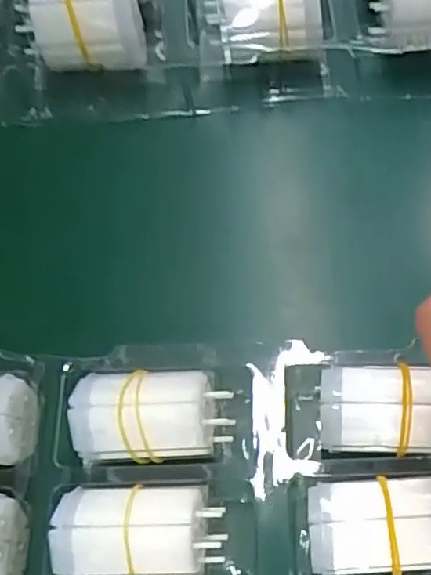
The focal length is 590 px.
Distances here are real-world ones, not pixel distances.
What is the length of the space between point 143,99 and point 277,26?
3.47 inches

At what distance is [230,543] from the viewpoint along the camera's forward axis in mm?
248

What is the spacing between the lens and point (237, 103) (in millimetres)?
390

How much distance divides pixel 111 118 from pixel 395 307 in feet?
0.735

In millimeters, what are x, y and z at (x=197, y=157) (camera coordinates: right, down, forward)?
(-6, -76, 409)

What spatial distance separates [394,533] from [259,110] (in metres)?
0.269

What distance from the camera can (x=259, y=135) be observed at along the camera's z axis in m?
0.396

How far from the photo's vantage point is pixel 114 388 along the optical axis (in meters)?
0.262

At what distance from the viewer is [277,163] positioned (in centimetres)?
40.5

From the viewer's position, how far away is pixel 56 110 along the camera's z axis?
1.299 feet

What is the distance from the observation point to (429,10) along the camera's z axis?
371 mm

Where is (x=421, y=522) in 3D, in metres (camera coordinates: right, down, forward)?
(0.080, 0.092, 0.208)

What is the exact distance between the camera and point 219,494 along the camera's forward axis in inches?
10.22

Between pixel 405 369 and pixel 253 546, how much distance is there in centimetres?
10.6

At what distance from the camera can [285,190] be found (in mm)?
415

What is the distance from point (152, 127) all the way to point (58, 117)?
0.052m

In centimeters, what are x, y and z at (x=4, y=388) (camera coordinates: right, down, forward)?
(-8.9, 4.7, 27.4)
